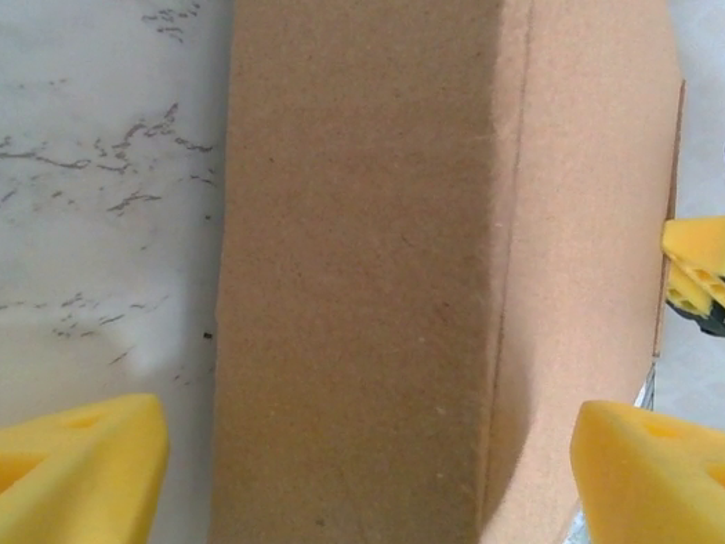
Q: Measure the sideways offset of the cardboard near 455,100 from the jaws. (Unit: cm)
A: Something like 1.2 cm to the right.
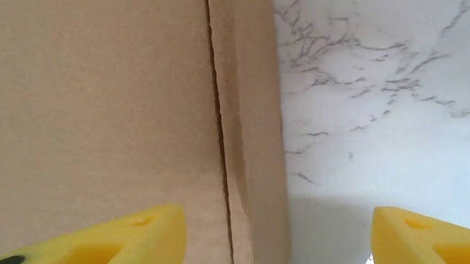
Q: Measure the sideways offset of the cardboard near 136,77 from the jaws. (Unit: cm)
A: Something like 4.9 cm to the left.
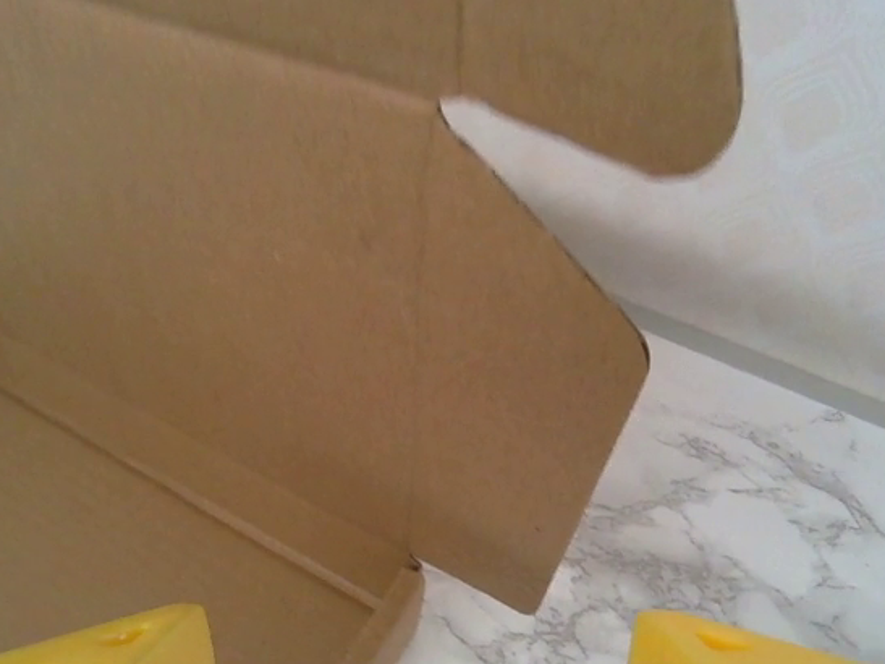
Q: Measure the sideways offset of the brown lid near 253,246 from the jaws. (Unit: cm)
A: Something like 4.0 cm to the left.
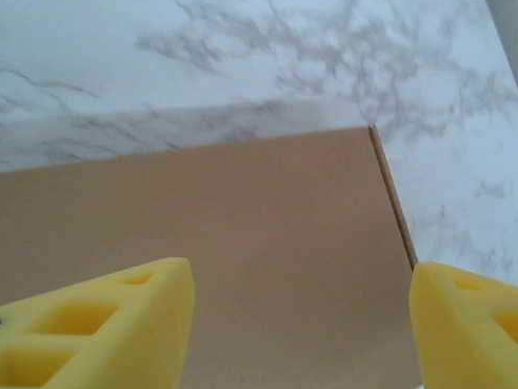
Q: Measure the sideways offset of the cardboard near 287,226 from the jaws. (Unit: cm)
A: Something like 1.1 cm to the left.
